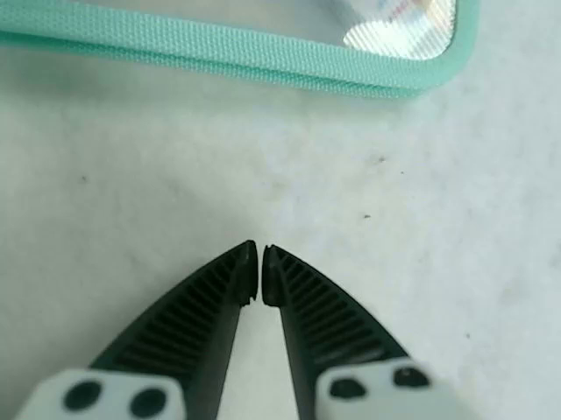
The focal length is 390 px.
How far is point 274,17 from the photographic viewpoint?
0.535 ft

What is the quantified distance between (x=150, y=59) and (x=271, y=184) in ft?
0.217

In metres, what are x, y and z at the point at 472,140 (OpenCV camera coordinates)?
(0.083, -0.031, 0.178)

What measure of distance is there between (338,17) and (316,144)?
2.11 inches

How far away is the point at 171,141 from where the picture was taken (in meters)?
0.156

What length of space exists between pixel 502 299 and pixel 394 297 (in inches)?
2.07

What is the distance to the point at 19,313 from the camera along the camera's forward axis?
0.474 ft

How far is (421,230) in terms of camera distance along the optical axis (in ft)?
0.572

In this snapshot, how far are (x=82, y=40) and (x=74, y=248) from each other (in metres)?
0.075

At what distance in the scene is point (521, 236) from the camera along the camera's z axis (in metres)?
0.184

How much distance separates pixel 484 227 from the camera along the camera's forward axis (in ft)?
0.591

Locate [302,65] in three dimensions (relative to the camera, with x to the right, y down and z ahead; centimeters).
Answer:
(0.5, -5.5, 15.1)

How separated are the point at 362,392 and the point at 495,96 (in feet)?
0.509

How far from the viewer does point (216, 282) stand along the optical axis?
11.8cm

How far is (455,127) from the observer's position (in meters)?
0.177

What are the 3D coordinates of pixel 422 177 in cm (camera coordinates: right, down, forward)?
(5.9, -1.5, 17.5)

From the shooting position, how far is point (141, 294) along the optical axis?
0.151m

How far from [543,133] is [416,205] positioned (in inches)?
2.77
